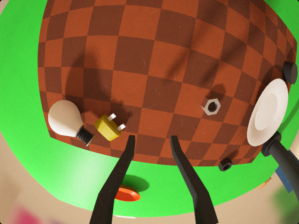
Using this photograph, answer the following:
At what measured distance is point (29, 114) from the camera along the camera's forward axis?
0.188m

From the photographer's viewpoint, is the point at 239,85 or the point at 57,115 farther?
the point at 239,85

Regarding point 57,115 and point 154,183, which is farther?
point 154,183

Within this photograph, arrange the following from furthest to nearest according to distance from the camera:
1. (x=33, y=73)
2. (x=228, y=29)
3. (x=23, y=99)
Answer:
(x=23, y=99) → (x=33, y=73) → (x=228, y=29)

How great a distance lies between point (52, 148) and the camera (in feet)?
0.760

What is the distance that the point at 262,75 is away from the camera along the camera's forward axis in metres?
0.137

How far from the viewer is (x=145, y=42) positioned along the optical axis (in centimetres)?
13.2

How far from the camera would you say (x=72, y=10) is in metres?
0.102

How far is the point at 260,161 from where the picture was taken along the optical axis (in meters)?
0.251

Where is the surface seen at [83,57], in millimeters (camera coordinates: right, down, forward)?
(-98, -81, 139)

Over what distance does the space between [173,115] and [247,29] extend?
0.666 feet

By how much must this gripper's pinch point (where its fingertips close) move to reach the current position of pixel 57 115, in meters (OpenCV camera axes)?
(-0.133, -0.029, -0.017)

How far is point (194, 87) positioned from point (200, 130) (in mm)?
78

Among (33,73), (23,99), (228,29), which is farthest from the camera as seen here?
(23,99)

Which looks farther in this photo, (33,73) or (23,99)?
(23,99)

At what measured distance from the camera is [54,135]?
0.208m

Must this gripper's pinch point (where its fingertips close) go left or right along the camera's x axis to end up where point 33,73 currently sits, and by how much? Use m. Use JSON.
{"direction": "left", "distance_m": 0.247}

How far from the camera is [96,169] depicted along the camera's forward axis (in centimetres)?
25.1

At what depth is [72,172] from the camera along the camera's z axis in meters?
0.275

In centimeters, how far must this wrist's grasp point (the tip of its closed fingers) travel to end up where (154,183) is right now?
20.4

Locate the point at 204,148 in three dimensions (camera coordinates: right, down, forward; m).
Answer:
(0.110, 0.073, 0.208)

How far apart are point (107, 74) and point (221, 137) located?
0.233m

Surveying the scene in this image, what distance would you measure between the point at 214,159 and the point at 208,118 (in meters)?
0.124

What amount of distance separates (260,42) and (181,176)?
0.342 metres

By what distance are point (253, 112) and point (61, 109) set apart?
31.9 centimetres

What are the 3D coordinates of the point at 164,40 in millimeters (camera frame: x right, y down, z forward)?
(20, -94, 130)

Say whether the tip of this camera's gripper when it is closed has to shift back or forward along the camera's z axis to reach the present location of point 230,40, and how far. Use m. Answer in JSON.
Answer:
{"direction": "back", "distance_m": 0.022}
